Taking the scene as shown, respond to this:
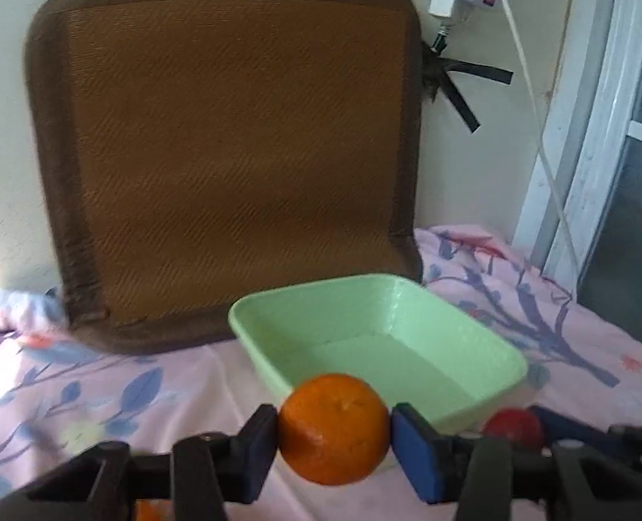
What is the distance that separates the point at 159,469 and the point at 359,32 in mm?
428

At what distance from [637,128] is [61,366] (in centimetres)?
71.7

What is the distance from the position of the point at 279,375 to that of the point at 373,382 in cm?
11.2

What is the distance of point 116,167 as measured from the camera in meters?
0.368

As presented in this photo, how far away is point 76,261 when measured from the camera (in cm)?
38.4

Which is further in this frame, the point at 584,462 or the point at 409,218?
the point at 409,218

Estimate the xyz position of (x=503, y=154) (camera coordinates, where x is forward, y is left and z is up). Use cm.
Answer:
(61.0, -25.8, 15.6)

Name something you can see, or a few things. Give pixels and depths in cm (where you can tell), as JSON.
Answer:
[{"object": "small red tomato", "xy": [511, 425]}, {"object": "brown woven seat cushion", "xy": [226, 162], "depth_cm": 41.1}, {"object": "pink tree-print cloth", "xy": [22, 408], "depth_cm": 26.1}, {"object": "round orange mandarin", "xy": [333, 429], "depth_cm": 13.0}, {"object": "pale green rectangular plastic tub", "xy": [489, 356], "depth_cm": 32.8}]

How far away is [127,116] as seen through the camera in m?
0.354

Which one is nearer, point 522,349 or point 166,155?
point 166,155

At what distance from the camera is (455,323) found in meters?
0.361

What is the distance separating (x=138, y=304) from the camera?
0.403m

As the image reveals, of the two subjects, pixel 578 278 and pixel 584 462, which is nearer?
pixel 584 462

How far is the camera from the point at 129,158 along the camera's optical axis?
14.59 inches

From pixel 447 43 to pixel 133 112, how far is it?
1.171 feet

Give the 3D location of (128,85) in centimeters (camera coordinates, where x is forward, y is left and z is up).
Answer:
(34.2, 16.1, 15.0)

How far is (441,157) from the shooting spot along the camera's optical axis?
55.8 centimetres

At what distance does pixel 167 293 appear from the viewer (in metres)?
0.421
